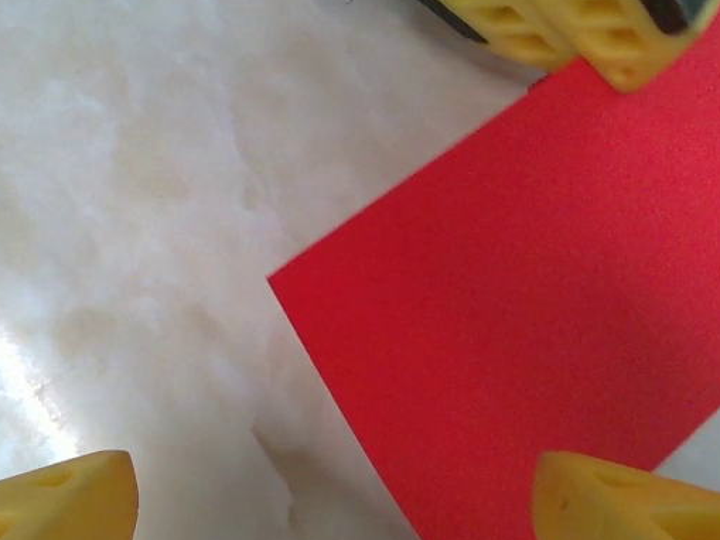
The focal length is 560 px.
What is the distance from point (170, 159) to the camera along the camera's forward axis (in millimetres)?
143

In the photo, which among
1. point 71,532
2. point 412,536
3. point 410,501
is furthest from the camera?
point 412,536

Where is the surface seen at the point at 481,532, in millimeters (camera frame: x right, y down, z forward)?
(24, 52, 112)

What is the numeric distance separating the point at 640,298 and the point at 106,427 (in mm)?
125

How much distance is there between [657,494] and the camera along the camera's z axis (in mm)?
76

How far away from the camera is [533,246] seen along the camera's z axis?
0.123 meters

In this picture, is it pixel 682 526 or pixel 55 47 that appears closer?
pixel 682 526

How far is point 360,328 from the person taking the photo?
117 mm

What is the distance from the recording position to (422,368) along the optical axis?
117mm

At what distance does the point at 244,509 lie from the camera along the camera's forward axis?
0.129 m

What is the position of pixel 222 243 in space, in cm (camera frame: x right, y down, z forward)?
(-3.5, -0.7, 14.0)

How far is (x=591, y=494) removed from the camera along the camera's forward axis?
77 millimetres

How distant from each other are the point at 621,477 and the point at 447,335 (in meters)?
0.045

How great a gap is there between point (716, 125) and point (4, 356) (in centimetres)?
17.7

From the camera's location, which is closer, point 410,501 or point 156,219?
point 410,501

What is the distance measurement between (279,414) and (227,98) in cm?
8.4

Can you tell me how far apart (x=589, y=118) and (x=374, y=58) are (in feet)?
0.199

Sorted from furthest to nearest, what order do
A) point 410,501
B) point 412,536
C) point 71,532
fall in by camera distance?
1. point 412,536
2. point 410,501
3. point 71,532

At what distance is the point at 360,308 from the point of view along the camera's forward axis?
0.117 meters

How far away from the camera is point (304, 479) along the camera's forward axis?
13.2 cm

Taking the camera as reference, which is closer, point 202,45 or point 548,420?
point 548,420

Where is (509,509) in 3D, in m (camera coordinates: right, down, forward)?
(0.030, 0.048, 0.113)

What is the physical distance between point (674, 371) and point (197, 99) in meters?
0.132
